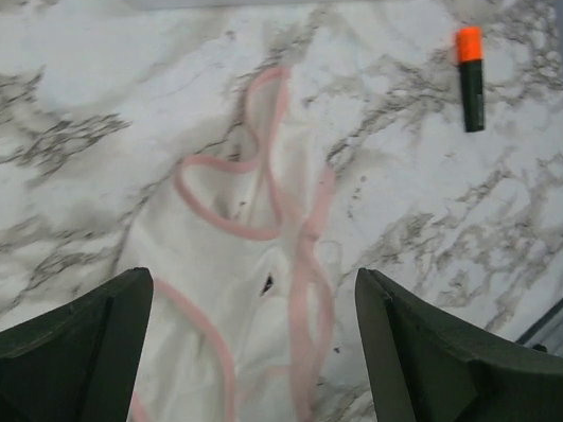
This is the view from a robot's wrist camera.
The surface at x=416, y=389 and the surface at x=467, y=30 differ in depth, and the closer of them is the surface at x=416, y=389.
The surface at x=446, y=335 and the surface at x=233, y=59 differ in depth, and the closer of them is the surface at x=446, y=335.
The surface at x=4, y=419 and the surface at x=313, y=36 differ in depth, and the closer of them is the surface at x=4, y=419.
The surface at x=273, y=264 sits 34 cm from the camera.
